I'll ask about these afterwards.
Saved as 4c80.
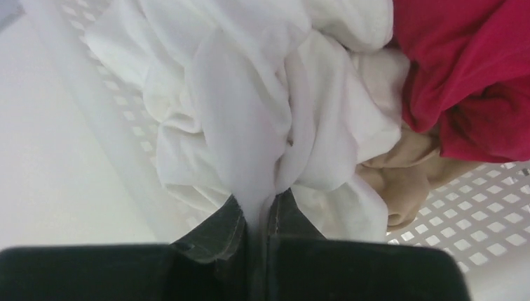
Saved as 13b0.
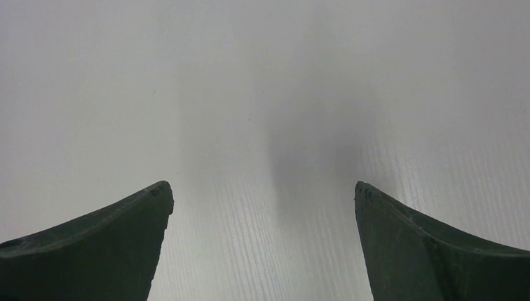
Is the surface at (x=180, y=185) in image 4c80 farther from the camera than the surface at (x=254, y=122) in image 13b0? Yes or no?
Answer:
No
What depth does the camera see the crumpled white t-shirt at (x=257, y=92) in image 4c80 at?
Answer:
129 mm
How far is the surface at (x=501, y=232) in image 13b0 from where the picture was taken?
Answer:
186 mm
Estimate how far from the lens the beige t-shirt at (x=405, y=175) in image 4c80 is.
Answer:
205 mm
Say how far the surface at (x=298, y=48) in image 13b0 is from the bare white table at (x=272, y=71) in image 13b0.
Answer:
26 mm
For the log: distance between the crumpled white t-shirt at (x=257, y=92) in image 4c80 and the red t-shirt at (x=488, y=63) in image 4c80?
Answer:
110 mm
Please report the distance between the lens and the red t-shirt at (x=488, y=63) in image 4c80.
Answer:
138 mm
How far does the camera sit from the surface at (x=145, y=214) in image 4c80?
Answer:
164 mm
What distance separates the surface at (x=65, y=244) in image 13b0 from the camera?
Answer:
76 mm
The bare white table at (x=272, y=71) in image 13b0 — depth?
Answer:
235 mm
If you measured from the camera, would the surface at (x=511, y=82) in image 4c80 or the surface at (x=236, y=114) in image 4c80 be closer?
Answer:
The surface at (x=236, y=114) in image 4c80
